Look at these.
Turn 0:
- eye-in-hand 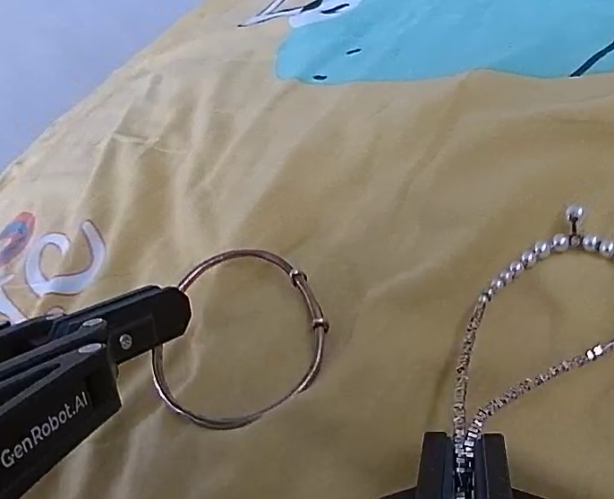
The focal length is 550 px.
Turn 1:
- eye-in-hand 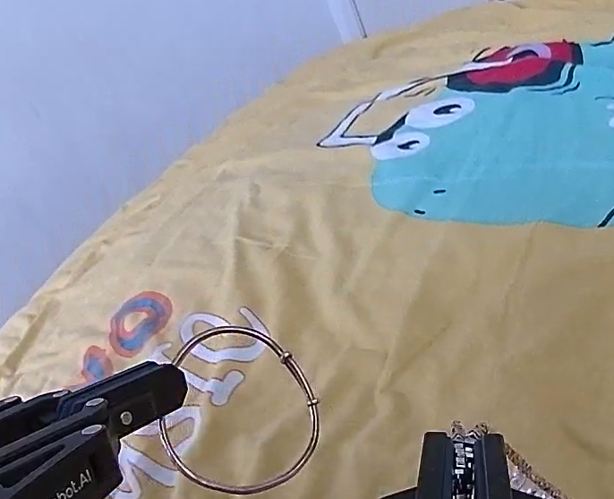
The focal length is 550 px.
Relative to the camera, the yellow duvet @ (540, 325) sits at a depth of 0.324 meters.
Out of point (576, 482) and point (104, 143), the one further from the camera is point (104, 143).
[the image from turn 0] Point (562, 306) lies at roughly 0.148 meters from the camera.
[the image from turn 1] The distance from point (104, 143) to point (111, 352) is 1.259 meters.
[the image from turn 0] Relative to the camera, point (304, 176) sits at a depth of 0.267 meters.
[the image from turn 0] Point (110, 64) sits 1.571 meters from the camera.
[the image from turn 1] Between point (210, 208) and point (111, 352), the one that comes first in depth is point (111, 352).
